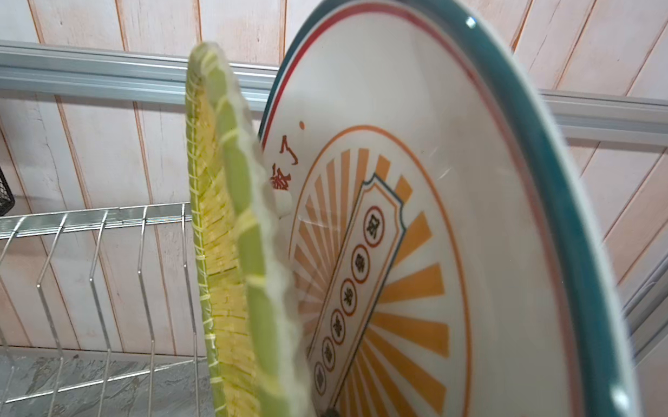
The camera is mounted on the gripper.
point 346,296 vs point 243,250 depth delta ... 6 centimetres
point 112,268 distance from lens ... 44 centimetres
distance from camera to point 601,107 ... 34 centimetres
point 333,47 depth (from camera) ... 12 centimetres
